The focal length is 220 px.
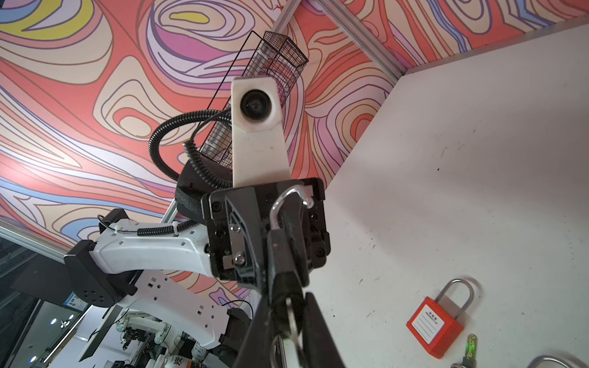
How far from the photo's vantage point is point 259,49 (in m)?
0.606

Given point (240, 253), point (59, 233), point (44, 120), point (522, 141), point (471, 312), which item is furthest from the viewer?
point (59, 233)

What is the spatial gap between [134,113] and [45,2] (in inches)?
11.79

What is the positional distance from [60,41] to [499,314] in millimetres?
988

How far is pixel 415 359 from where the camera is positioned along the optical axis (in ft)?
0.919

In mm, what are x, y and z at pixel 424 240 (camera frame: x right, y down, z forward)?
(198, 81, 349)

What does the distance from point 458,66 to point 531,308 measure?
1.484ft

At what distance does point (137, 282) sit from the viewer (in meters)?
0.348

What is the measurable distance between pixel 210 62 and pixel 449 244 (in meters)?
0.682

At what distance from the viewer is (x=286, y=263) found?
0.279 feet

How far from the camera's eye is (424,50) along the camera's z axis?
594 mm

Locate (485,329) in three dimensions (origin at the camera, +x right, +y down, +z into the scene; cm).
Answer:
(19.9, 14.3, 24.3)

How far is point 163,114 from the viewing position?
0.626 metres

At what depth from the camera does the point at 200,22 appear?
59.1 centimetres

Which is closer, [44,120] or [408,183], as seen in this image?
[408,183]

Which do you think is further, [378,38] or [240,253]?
[378,38]

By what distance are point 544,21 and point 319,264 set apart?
541mm

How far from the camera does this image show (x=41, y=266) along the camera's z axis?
0.694m

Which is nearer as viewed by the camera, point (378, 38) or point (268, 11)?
point (268, 11)

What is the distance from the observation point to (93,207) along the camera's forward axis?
2.142 feet

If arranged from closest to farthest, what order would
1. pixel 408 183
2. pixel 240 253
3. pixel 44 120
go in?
pixel 240 253 < pixel 408 183 < pixel 44 120

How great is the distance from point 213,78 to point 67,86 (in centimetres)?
38.3

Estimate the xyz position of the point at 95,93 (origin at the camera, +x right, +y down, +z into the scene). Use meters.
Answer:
(-0.550, -0.235, 0.578)
